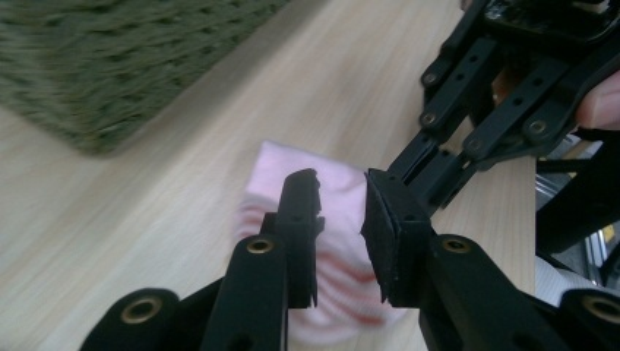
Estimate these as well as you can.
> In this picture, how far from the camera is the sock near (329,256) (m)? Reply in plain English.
Relative to the camera, the sock near (329,256) sits at a depth of 0.131 m.
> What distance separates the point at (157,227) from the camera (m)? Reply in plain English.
The estimated depth of the point at (157,227) from the camera is 0.139 m.
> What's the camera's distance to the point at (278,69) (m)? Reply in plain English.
From where the picture was taken, the point at (278,69) is about 0.213 m away.
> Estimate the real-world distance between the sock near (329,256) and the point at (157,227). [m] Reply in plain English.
The distance of the sock near (329,256) from the point at (157,227) is about 0.077 m.
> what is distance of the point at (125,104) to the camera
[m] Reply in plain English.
Seen from the camera, the point at (125,104) lies at a depth of 0.143 m.
